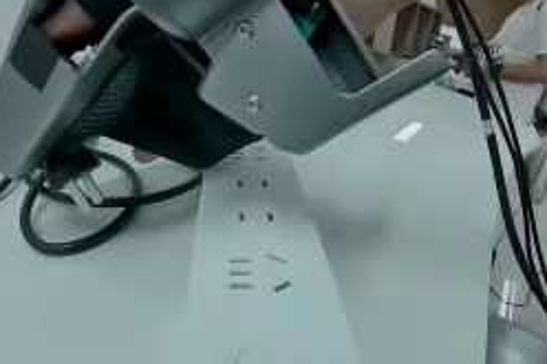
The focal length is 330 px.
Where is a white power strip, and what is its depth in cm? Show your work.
Position in the image: (272, 325)
Edges: (181, 359), (345, 315)
Size in pixels = sqrt((345 - 181)**2 + (359 - 315)**2) = 170 px
True size ~ 5.1 cm
Depth = focal length * true size / size in pixels = 330 * 5.1 / 170 = 9.9 cm
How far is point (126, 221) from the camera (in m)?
0.185
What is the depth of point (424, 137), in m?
0.352
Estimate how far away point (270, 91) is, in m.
0.101
